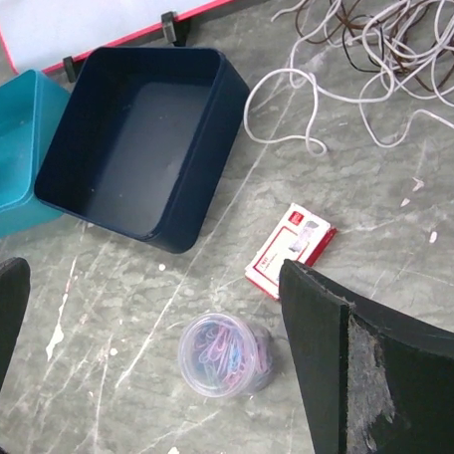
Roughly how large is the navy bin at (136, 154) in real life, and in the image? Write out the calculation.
True size ≈ 19.8 cm
Edges: (109, 228), (177, 48)
Apparent size = √((177 − 109)² + (228 − 48)²) = 192 px
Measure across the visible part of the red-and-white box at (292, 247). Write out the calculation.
True size ≈ 7.1 cm
Edges: (262, 289), (316, 216)
Apparent size = √((316 − 262)² + (289 − 216)²) = 91 px
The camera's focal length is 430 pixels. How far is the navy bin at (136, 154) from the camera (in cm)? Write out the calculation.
Depth = focal length × true size ÷ apparent size = 430 × 19.8 ÷ 192 = 44.3 cm
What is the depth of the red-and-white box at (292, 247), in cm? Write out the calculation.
Depth = focal length × true size ÷ apparent size = 430 × 7.1 ÷ 91 = 33.5 cm
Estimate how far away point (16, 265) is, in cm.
13.7
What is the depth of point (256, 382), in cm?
30.9
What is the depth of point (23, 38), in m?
0.573
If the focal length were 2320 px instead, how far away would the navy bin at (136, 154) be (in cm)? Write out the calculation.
Depth = focal length × true size ÷ apparent size = 2320 × 19.8 ÷ 192 = 239.2 cm
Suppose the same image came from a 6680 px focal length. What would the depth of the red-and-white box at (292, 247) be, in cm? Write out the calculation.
Depth = focal length × true size ÷ apparent size = 6680 × 7.1 ÷ 91 = 521.2 cm
